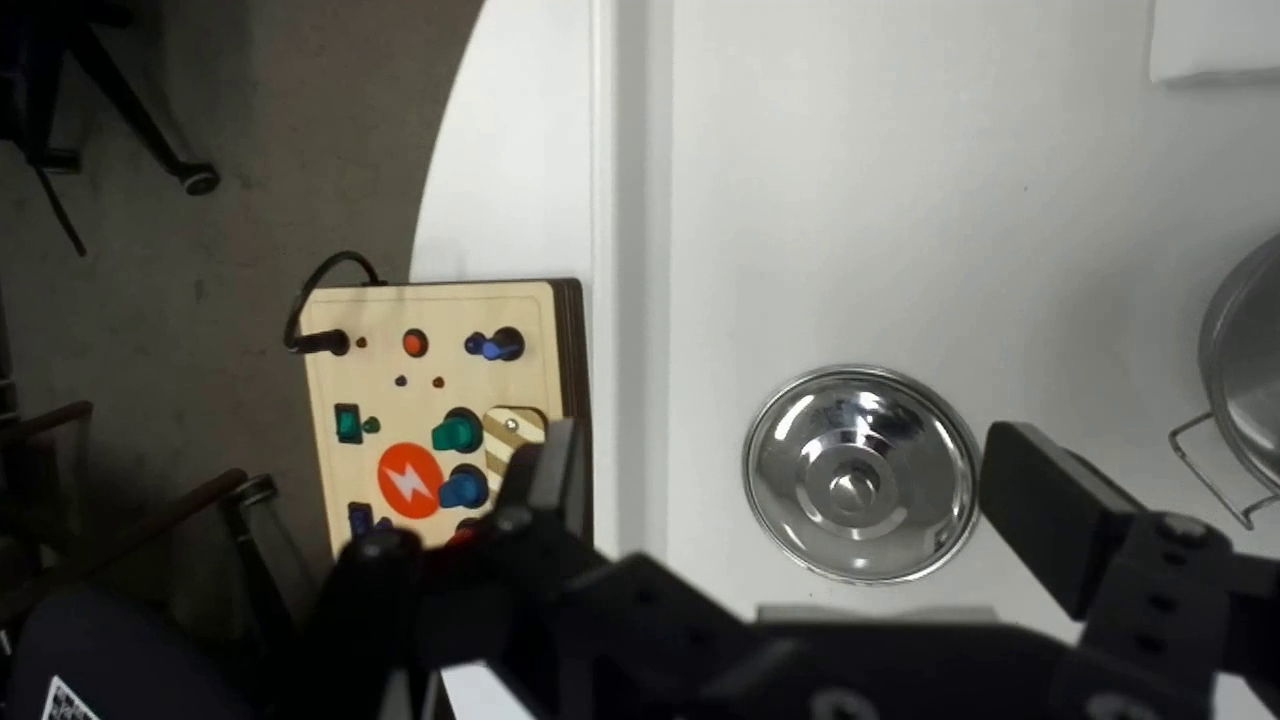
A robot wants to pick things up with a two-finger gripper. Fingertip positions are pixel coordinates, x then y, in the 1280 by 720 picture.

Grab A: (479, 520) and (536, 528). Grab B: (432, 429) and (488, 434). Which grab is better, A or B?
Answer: B

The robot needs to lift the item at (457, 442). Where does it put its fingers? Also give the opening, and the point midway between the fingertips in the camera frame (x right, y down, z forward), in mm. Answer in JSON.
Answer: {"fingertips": [[425, 428], [496, 434]], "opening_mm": 41, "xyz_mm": [-86, 33, 349]}

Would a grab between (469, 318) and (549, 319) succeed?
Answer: No

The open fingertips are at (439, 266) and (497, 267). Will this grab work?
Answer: No

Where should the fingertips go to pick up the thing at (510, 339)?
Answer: [[481, 341], [541, 344]]

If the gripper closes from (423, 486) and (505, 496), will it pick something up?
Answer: Yes

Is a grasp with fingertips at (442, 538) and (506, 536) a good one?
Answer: No

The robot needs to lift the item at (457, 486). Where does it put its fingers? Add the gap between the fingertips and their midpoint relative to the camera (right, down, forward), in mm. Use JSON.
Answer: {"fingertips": [[423, 487], [505, 491]], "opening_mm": 48, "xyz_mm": [-85, 62, 355]}

